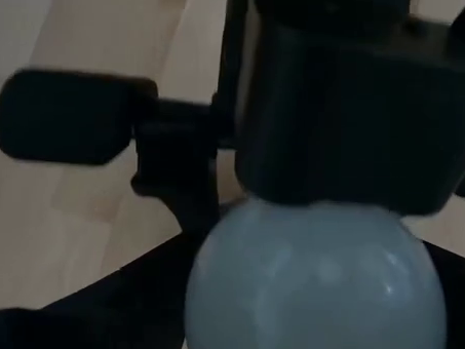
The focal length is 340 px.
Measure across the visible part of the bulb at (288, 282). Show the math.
Real span ≈ 5.6 cm
Edge pixels: (189, 282), (438, 282)
Span in pixels = 438 - 189 = 249 px
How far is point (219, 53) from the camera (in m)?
0.24
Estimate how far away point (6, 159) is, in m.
0.21
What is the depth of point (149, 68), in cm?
22.9
